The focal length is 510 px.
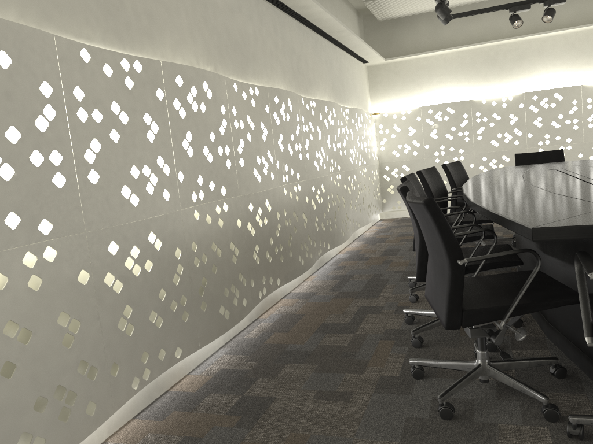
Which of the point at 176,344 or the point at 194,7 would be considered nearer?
the point at 176,344

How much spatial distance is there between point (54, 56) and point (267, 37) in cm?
210

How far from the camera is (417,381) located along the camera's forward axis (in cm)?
204

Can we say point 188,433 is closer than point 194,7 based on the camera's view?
Yes

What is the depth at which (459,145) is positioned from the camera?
637 centimetres

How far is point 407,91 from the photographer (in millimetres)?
6606

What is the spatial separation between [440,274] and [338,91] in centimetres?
381

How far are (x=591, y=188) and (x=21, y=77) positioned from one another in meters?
2.27

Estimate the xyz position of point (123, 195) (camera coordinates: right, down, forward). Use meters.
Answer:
(-0.64, -0.10, 1.91)

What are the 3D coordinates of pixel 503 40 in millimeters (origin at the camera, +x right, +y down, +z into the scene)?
(2395, -2107, 5940)

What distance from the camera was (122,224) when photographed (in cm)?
189

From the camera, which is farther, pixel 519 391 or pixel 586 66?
pixel 586 66

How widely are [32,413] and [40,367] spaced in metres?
0.13

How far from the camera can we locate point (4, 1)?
1.56 metres

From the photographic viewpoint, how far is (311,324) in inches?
113

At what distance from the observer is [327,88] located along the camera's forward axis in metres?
4.88

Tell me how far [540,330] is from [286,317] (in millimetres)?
1367

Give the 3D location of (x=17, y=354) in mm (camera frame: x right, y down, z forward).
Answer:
(-795, 378, 1461)

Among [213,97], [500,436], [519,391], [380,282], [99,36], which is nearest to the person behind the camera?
[500,436]

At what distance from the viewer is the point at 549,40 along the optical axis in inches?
236

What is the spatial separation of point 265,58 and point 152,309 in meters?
2.07

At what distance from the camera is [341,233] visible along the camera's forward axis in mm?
4765

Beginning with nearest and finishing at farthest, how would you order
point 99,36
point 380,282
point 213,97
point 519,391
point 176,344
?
point 519,391 → point 99,36 → point 176,344 → point 213,97 → point 380,282
